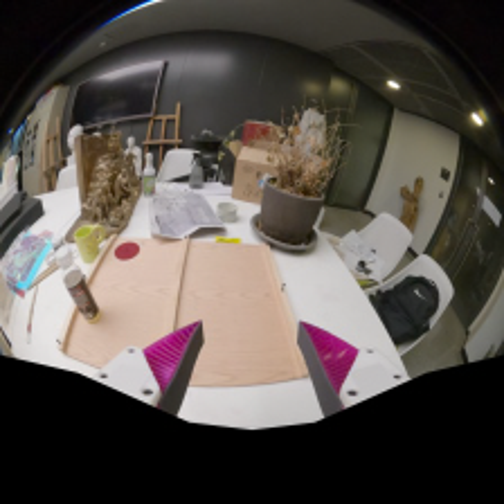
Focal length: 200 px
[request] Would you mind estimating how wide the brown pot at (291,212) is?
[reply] 19.0 centimeters.
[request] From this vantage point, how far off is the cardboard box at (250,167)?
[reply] 89.1 centimeters.
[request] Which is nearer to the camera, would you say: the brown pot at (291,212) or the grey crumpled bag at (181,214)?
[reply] The brown pot.
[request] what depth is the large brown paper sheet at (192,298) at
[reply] 45.5 centimeters.
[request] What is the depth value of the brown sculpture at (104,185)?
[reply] 51.5 centimeters.
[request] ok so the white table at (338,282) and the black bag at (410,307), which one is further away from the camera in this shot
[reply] The black bag.
